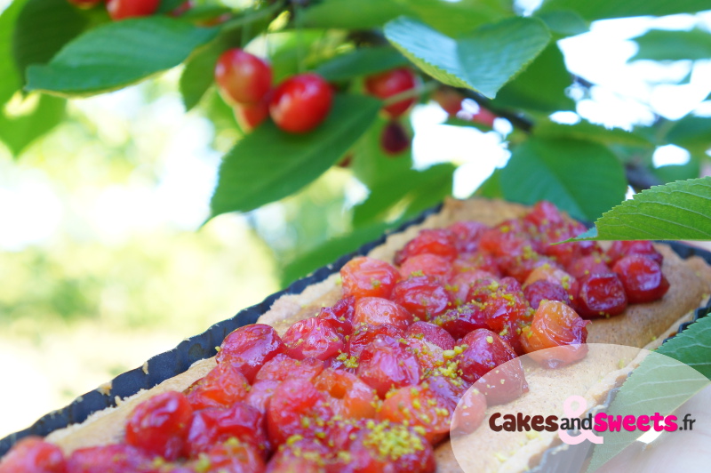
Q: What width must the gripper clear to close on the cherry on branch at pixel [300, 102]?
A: 2.1 centimetres.
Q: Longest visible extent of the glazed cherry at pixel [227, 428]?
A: 1.9 centimetres.
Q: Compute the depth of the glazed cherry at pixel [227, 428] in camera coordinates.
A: 20.9 centimetres.
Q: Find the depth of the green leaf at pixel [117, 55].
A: 29.1 centimetres.
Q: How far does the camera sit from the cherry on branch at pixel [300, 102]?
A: 31.5 centimetres.
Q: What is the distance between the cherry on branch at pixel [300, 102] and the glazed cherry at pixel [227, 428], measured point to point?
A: 14.4 centimetres.
